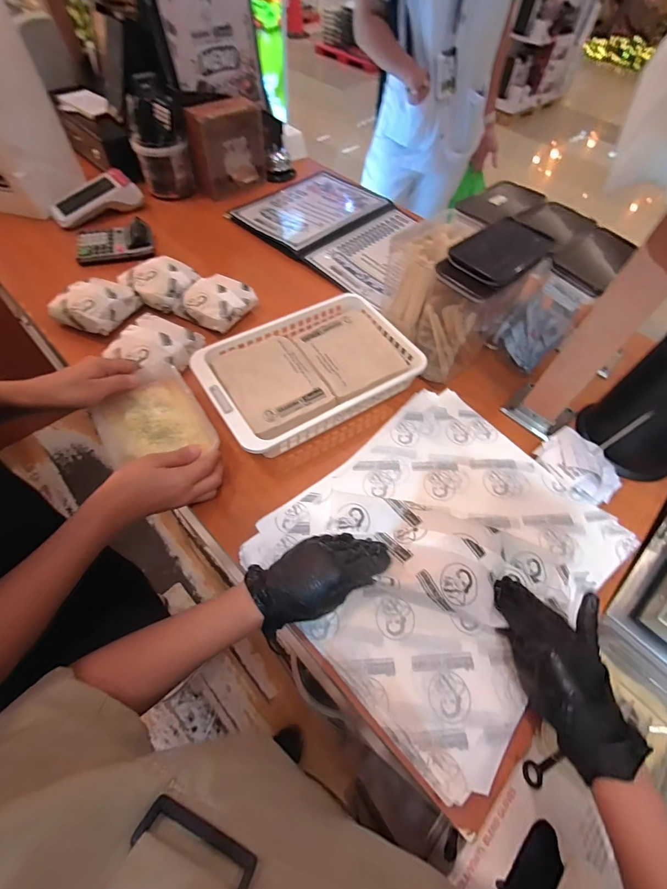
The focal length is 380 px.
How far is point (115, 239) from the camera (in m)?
0.706
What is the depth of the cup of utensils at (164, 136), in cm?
79.6
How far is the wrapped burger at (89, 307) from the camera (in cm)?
59.7
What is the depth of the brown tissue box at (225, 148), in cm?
83.1
